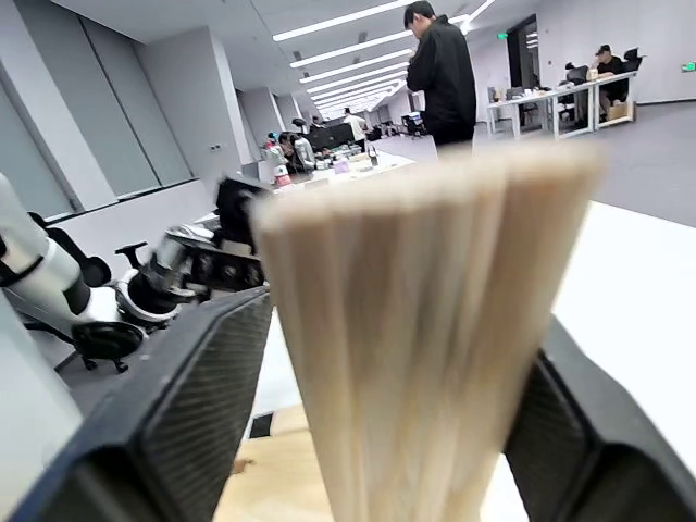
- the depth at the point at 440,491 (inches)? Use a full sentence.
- Relative to the camera, the point at 440,491 sits at a depth of 3.1 inches.
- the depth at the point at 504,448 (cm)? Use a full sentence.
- Relative to the camera, the point at 504,448 sits at a depth of 7.3 centimetres.
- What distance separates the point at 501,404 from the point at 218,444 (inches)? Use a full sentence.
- Between the point at 501,404 and the point at 218,444, the distance is 2.3 inches.
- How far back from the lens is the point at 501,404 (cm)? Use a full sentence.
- The point at 501,404 is at a depth of 6.5 centimetres.
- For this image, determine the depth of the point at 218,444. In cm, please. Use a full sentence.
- Measured from the camera, the point at 218,444 is 6.9 centimetres away.
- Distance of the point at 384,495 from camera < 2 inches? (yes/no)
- no
